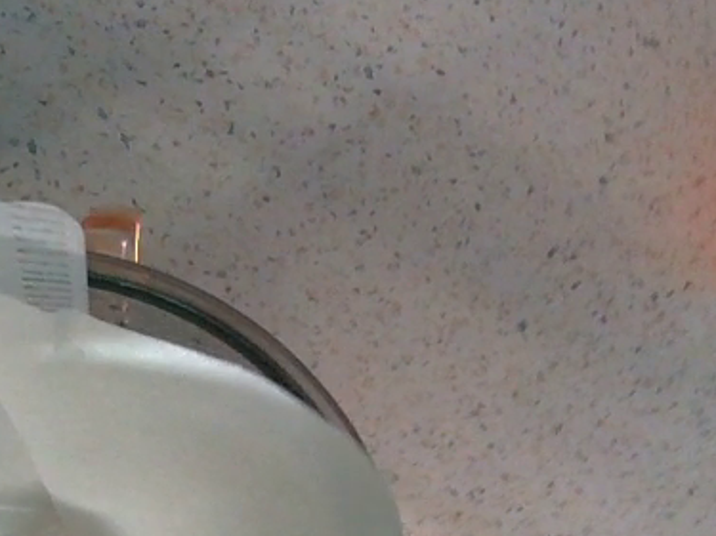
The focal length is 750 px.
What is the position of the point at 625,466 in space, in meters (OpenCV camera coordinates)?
(0.105, 0.079, 0.298)

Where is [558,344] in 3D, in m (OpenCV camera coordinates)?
(0.077, 0.030, 0.296)

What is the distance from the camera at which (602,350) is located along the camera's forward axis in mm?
301

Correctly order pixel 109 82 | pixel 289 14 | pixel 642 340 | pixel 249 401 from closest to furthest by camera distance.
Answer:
1. pixel 249 401
2. pixel 109 82
3. pixel 289 14
4. pixel 642 340

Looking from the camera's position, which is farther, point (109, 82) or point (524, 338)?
point (524, 338)

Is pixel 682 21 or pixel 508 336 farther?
pixel 682 21

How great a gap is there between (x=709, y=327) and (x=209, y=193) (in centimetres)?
20.8

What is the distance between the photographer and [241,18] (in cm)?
27.7

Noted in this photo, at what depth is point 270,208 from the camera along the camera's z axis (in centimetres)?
27.1

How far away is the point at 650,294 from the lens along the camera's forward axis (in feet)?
1.017

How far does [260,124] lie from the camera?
0.274m

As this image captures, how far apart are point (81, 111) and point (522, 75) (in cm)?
16.7

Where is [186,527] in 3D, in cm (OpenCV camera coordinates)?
(-2.7, 4.1, 11.3)

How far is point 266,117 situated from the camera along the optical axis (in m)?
0.275

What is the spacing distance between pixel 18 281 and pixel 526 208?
0.780 ft

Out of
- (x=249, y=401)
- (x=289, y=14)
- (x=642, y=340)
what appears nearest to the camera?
(x=249, y=401)

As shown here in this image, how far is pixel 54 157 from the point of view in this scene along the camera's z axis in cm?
25.2

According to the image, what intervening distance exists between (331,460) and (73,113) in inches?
7.86

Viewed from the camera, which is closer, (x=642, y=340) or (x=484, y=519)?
(x=484, y=519)

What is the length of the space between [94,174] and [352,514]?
0.192 meters

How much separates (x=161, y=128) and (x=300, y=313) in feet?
0.268

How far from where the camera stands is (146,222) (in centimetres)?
25.8

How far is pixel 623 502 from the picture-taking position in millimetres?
296
